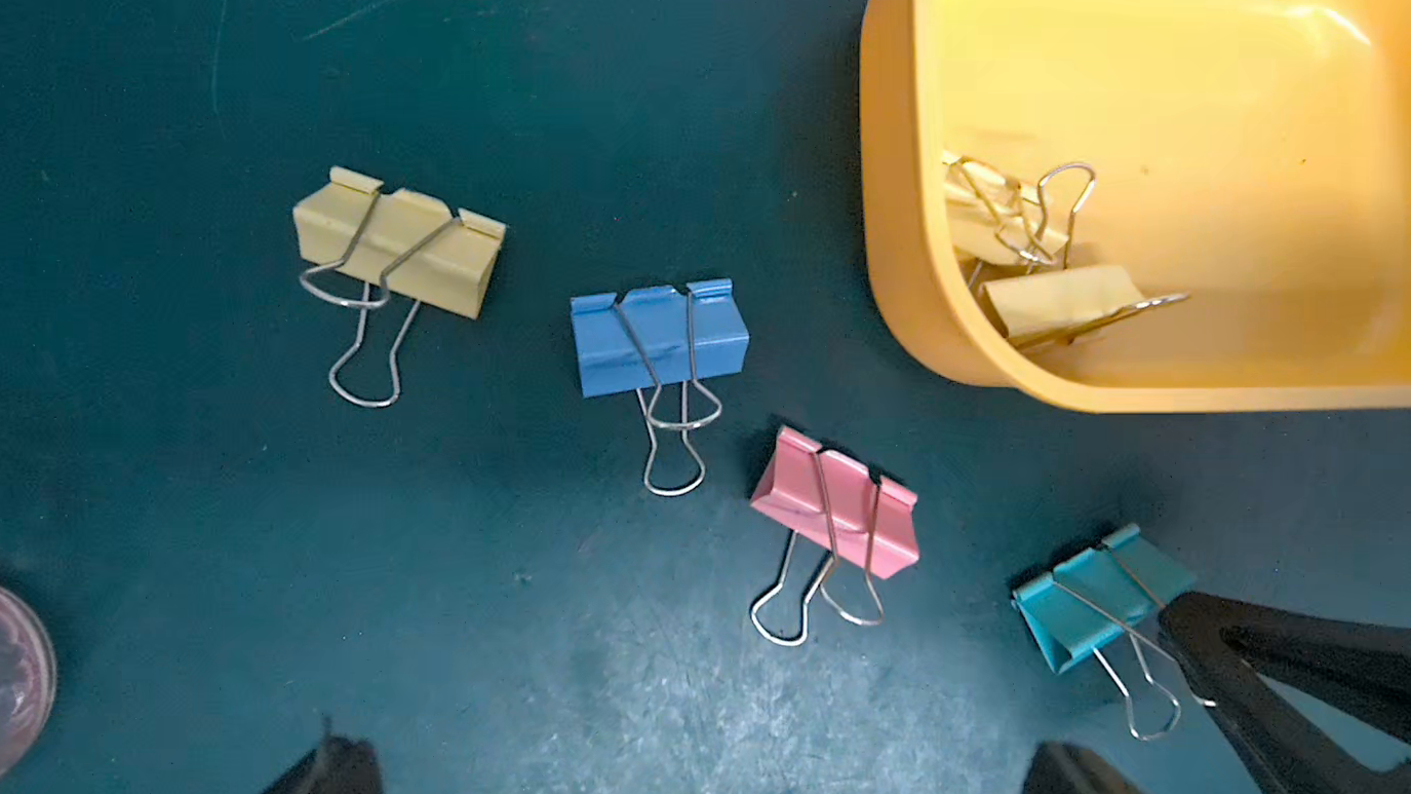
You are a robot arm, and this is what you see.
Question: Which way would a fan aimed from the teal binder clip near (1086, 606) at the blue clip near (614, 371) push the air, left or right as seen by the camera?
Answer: left

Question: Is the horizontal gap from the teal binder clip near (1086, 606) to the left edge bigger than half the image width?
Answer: yes

